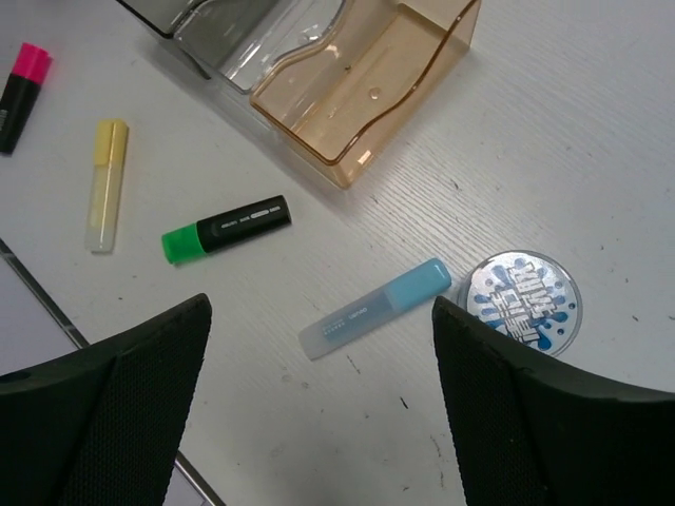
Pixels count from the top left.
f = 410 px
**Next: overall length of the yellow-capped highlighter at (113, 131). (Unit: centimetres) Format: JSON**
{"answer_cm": 11.7}

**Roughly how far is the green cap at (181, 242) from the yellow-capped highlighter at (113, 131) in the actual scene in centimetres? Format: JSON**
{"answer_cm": 12.7}

